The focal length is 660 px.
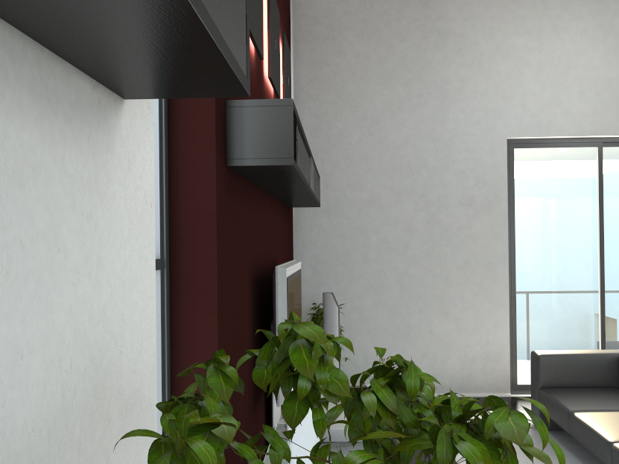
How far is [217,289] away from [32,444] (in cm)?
165

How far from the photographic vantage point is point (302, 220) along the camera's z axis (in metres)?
6.98

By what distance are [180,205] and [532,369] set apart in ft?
13.2

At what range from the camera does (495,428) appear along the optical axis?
3.04 feet

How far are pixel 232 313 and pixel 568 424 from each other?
299cm

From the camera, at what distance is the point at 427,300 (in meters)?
6.90

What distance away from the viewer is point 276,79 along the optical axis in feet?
15.9

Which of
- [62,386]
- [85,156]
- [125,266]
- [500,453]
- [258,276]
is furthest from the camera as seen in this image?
[258,276]

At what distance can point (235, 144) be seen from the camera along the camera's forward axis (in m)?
3.00

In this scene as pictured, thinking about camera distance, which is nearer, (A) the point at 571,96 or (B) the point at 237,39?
(B) the point at 237,39

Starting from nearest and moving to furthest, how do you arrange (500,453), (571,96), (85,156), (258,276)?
(500,453) < (85,156) < (258,276) < (571,96)

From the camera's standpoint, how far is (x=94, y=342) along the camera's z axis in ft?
4.54

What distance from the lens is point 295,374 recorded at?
3.86 ft

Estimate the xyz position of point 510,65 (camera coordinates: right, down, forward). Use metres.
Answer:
(2.10, -1.74, 6.90)

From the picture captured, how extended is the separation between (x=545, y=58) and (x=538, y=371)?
3.31 metres

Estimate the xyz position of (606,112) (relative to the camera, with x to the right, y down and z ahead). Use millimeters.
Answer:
(3088, -1238, 6843)

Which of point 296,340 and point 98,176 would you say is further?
point 98,176

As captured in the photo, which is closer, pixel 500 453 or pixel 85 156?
pixel 500 453

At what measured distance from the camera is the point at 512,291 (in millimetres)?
6959

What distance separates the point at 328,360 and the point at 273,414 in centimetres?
340

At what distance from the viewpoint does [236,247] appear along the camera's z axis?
3.25 meters

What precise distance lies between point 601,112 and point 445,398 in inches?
255

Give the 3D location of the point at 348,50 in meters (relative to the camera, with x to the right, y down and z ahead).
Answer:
(0.41, -1.92, 6.99)
